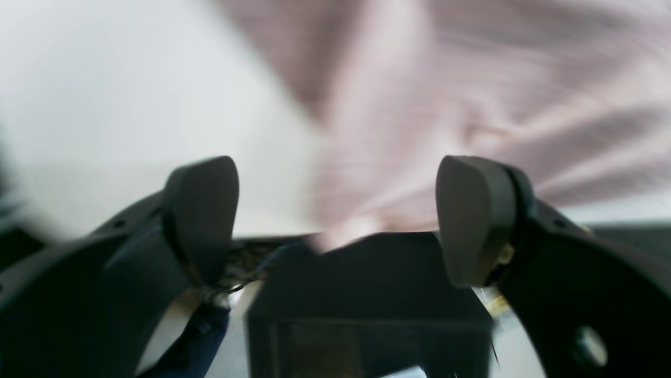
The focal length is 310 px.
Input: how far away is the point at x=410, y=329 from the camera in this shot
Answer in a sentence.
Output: The camera is separated from the point at x=410, y=329 by 55.1 cm.
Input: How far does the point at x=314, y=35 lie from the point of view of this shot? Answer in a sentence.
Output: The distance from the camera to the point at x=314, y=35 comes out to 19.8 cm.
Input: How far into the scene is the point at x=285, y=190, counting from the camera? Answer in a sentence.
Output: The point at x=285, y=190 lies at roughly 22.3 cm from the camera.
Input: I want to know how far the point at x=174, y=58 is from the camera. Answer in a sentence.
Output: Relative to the camera, the point at x=174, y=58 sits at a depth of 20.8 cm.
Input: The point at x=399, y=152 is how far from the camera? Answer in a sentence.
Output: From where the picture was taken, the point at x=399, y=152 is about 21.0 cm away.
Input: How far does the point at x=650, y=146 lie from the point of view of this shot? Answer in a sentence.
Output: The point at x=650, y=146 is at a depth of 19.3 cm.
